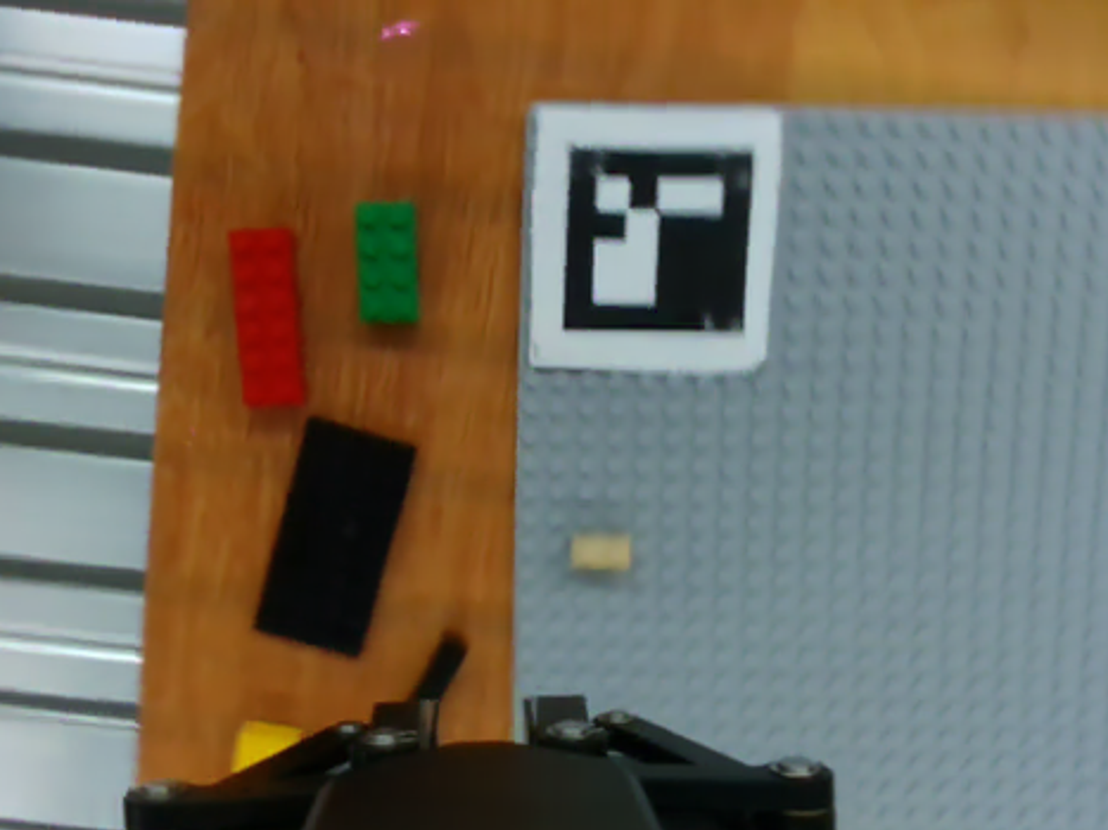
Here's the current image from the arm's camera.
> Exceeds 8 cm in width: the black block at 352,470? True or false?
False
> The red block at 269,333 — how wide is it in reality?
1.7 cm
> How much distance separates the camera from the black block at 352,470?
30.1 cm
